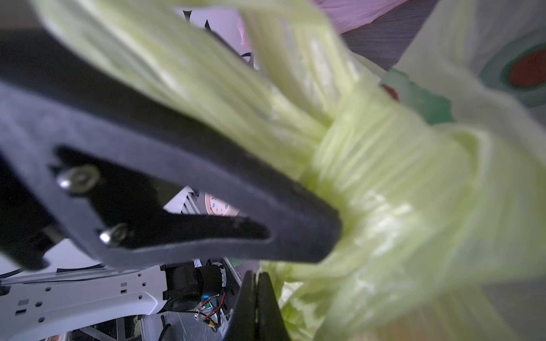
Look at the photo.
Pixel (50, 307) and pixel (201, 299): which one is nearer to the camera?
pixel (50, 307)
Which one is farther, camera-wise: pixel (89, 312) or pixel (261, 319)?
pixel (89, 312)
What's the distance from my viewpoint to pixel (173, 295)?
approx. 35cm
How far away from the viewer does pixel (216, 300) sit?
approx. 42cm
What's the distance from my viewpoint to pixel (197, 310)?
approx. 41cm
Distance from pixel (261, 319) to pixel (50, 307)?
approx. 34cm
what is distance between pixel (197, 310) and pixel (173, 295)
approx. 10cm
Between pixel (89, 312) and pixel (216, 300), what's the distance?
approx. 22cm
